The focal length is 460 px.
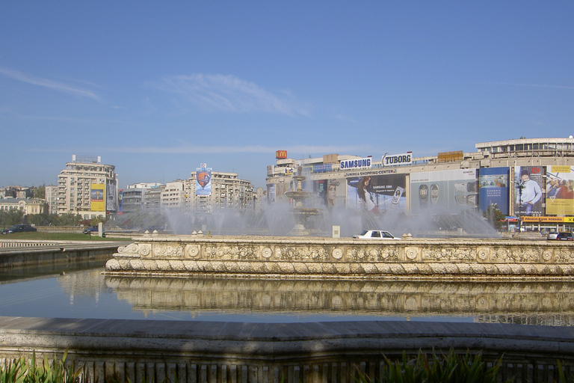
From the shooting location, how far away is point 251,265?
14.7 m

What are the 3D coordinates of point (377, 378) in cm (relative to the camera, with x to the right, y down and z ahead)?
(76, 159, 389)

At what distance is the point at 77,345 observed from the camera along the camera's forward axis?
12.7 ft

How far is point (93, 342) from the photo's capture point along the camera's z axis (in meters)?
3.86

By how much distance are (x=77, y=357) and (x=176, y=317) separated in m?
5.02

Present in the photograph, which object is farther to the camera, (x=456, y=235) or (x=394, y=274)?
(x=456, y=235)

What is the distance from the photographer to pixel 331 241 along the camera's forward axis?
15.0m

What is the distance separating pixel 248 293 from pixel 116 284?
4.27 m

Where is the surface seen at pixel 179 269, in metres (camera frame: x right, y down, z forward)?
(-3.49, 2.52, 14.83)

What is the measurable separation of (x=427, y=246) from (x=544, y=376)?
1152 centimetres

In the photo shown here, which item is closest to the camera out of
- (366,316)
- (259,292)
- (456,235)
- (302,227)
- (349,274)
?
(366,316)

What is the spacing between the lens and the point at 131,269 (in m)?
15.1

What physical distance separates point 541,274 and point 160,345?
14.9 m

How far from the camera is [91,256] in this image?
1994 centimetres

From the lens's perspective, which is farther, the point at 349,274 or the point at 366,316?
the point at 349,274

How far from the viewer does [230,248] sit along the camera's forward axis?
15000 millimetres

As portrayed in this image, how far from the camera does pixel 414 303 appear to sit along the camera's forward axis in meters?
11.0

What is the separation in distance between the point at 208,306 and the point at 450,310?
534 centimetres

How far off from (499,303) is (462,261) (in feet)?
12.9

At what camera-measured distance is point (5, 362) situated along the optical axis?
355cm

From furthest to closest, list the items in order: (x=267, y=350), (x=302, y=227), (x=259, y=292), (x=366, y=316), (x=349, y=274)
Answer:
(x=302, y=227), (x=349, y=274), (x=259, y=292), (x=366, y=316), (x=267, y=350)

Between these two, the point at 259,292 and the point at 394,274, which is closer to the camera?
the point at 259,292

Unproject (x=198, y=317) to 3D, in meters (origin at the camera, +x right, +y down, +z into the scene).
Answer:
(-1.69, 2.40, 8.77)
